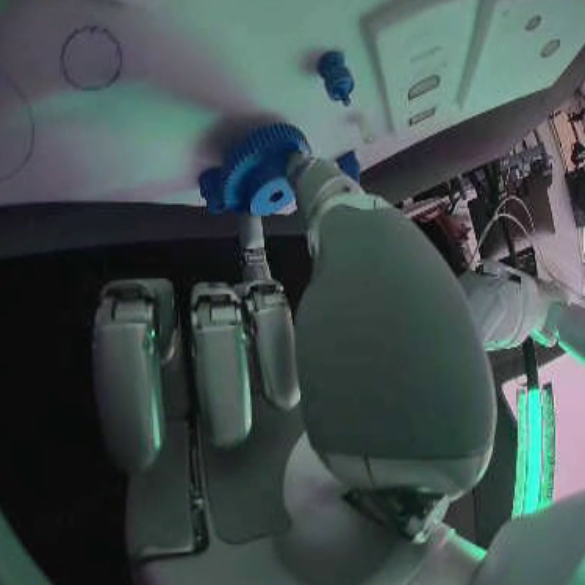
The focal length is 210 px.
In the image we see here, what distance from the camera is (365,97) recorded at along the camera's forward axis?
4.11 inches

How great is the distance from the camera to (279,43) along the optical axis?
6.0cm

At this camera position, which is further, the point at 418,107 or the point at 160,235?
the point at 160,235

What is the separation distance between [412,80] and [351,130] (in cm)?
5.9

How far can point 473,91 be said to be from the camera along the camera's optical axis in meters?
0.095

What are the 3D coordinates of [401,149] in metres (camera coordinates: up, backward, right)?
(0.124, -0.189, 0.119)

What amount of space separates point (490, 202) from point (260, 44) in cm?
78.7

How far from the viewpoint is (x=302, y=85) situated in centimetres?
8.6

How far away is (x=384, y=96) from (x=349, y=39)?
0.050m

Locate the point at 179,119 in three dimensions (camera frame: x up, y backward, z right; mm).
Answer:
(65, -79, -56)

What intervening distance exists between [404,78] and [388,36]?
3.5 centimetres

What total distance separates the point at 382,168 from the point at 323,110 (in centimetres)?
16.1

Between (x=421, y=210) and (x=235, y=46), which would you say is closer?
(x=235, y=46)

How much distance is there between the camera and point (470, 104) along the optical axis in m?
0.113

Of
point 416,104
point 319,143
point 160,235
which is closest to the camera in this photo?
point 416,104

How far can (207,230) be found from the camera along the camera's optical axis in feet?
0.824

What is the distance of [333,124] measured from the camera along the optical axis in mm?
125

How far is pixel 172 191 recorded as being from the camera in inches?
5.20

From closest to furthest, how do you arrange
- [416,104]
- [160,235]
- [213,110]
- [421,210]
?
[213,110] < [416,104] < [160,235] < [421,210]

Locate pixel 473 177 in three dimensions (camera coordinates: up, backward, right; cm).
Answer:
(30.2, -51.4, 62.3)

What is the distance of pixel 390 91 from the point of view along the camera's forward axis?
0.302 feet

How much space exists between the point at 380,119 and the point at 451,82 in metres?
0.059
